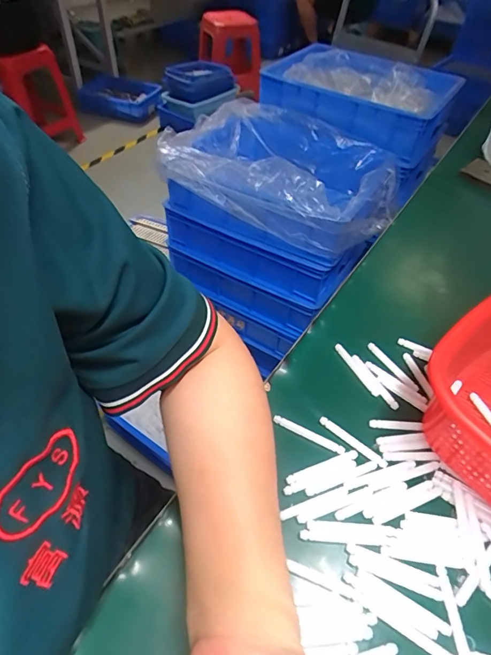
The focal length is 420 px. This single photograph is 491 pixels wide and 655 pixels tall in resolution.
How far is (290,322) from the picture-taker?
94.1 centimetres

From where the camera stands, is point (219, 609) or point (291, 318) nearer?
point (219, 609)

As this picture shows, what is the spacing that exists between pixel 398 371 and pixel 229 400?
17.0 cm

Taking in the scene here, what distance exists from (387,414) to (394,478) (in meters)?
0.053

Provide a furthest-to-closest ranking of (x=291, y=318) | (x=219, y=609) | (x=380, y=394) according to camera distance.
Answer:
1. (x=291, y=318)
2. (x=380, y=394)
3. (x=219, y=609)

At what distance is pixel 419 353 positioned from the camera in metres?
0.384

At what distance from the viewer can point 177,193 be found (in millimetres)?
824

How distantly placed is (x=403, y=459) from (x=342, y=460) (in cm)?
4.7

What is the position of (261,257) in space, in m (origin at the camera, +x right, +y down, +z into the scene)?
(0.034, -0.145, 0.861)

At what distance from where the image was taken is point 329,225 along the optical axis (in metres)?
0.733

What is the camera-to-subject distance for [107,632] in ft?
0.788

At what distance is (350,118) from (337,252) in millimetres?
360

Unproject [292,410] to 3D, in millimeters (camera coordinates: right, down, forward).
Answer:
(39, 68, 341)

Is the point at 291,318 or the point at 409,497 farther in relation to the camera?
the point at 291,318

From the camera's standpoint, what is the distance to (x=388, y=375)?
14.33 inches

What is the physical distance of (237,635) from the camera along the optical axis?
19.0 cm

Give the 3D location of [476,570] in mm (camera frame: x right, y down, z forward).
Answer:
(149, 156, 269)

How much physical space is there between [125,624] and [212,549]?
84 millimetres

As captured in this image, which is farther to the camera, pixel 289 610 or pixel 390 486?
pixel 390 486

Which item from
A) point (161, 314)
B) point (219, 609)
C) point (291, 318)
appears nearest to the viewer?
point (219, 609)

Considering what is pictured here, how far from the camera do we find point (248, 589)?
20.7 cm

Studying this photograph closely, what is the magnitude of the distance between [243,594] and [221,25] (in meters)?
2.690

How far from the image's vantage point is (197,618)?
20.8cm
